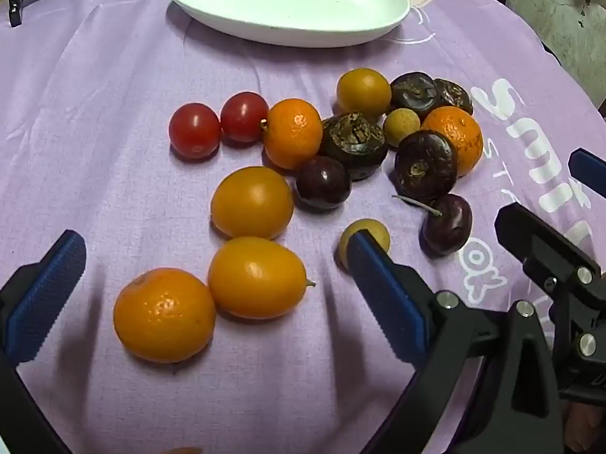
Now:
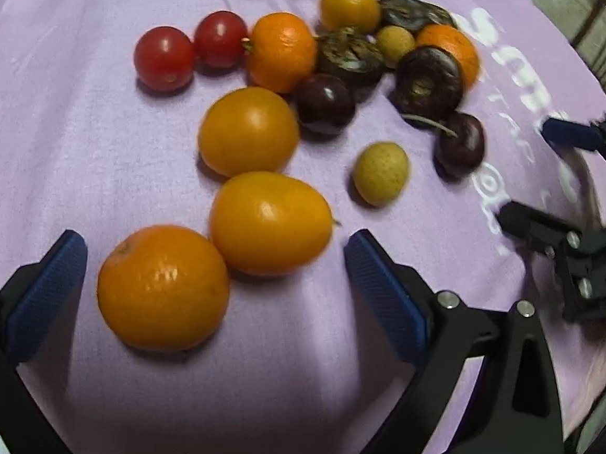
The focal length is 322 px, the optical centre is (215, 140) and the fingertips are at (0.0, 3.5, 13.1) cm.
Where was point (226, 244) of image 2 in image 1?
[218, 289]
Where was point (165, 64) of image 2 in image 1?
[194, 137]
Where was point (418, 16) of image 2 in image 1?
[430, 96]
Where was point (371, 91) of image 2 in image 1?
[372, 170]
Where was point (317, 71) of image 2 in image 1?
[319, 153]
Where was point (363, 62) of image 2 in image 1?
[364, 145]
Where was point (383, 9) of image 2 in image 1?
[397, 90]
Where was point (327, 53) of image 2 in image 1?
[333, 136]
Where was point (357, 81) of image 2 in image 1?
[356, 162]
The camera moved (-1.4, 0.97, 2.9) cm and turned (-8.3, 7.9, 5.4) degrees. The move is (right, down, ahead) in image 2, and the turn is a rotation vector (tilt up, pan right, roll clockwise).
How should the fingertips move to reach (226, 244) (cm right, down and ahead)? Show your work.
In image 1: (218, 289)
Lens distortion: small
With the camera's turn undone = (218, 289) rotated by (8.3, -7.9, -5.4) degrees = (186, 237)
Parallax in x = 186 - 226 = -40 px
Pixels from centre = 186 - 215 = -29 px
Depth = (focal length × move right - pixels from centre × move ahead) / parallax = (322 × (-1.4) - (-29) × 2.9) / (-40) = (-450.8 - (-84.1)) / (-40) = -366.7 / (-40) = 9.2 cm
Right of the camera = (x - centre x) × depth / focal length = (226 - 215) × 9.2 / 322 = 0.3 cm
Down from the camera = (y - centre y) × depth / focal length = (244 - 140) × 9.2 / 322 = 3.0 cm
Offset = (right, down, depth) - fingertips = (0.3, 3.0, 9.2) - (0.0, 3.5, 13.1) = (0.3, -0.5, -3.9) cm
Is that point where the fingertips would close? maybe
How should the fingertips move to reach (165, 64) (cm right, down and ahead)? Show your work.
In image 1: (194, 137)
Lens distortion: small
With the camera's turn undone = (194, 137) rotated by (8.3, -7.9, -5.4) degrees = (146, 94)
Parallax in y = 94 - 64 = 30 px
Pixels from centre = 94 - 140 = -46 px
Depth = (focal length × move down - pixels from centre × move ahead) / parallax = (322 × 0.97 - (-46) × 2.9) / 30 = (312.34 - (-133.4)) / 30 = 445.74 / 30 = 14.9 cm
Right of the camera = (x - centre x) × depth / focal length = (165 - 215) × 14.9 / 322 = -2.3 cm
Down from the camera = (y - centre y) × depth / focal length = (64 - 140) × 14.9 / 322 = -3.5 cm
Offset = (right, down, depth) - fingertips = (-2.3, -3.5, 14.9) - (0.0, 3.5, 13.1) = (-2.3, -7.0, 1.8) cm
Is that point where the fingertips would close? no
